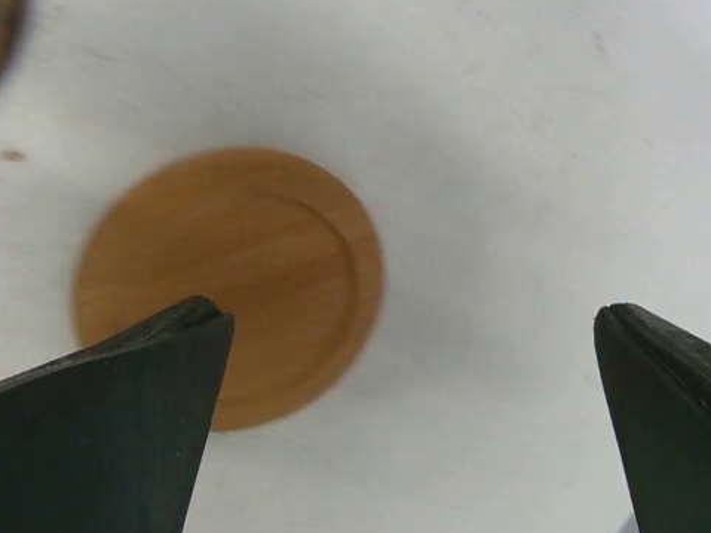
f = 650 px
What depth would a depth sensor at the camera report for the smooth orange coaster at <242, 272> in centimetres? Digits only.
19.4
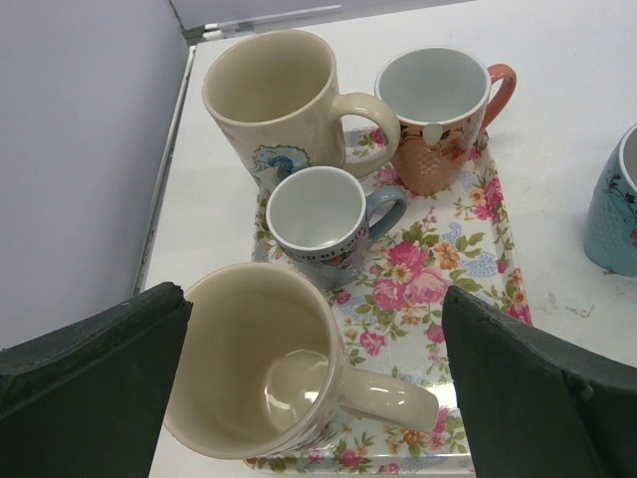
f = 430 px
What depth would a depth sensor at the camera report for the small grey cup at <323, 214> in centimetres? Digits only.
32.6
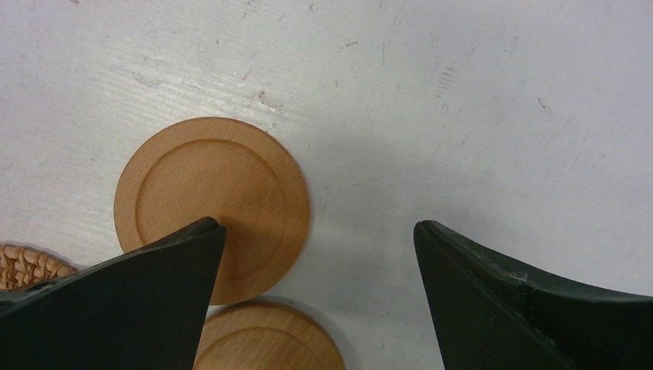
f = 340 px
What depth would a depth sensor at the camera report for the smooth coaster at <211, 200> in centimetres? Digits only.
15.8
